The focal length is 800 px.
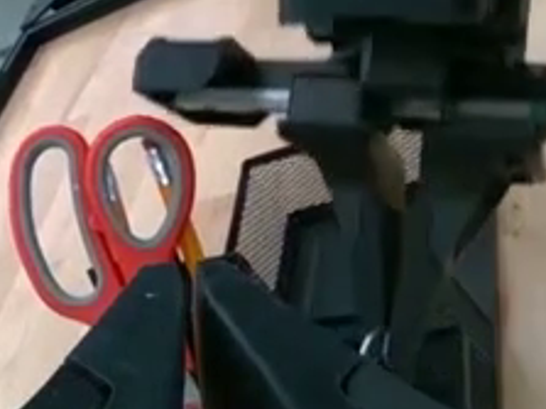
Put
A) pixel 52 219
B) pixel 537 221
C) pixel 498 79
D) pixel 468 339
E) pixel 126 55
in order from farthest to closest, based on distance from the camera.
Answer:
pixel 126 55, pixel 52 219, pixel 537 221, pixel 468 339, pixel 498 79

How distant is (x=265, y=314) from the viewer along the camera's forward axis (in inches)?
3.47

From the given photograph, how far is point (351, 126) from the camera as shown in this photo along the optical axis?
234 mm

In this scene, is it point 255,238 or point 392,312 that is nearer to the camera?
point 392,312

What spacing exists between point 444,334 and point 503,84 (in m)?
0.100

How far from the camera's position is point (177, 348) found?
80 millimetres

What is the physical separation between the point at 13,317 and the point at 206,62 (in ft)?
1.097

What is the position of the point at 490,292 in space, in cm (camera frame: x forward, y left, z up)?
(34.4, -8.4, -3.4)

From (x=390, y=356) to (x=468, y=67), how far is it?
85 millimetres

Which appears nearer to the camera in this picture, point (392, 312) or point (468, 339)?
point (392, 312)

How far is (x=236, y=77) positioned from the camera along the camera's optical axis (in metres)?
0.264

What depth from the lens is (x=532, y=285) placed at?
34.0 centimetres

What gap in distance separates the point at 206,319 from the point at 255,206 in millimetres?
302

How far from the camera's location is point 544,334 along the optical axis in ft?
1.067

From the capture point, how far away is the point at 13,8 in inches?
141.55

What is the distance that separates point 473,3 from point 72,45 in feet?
2.085

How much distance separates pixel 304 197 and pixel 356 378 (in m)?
0.341

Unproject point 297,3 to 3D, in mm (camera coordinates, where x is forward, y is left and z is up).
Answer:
(201, -6, 50)

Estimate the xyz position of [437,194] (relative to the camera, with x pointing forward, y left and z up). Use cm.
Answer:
(23.9, -4.5, 0.3)

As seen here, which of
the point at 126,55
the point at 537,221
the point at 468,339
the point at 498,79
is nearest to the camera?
the point at 498,79

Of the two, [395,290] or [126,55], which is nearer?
[395,290]

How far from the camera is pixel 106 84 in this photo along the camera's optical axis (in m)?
0.668

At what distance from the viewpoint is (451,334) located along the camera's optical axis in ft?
0.973
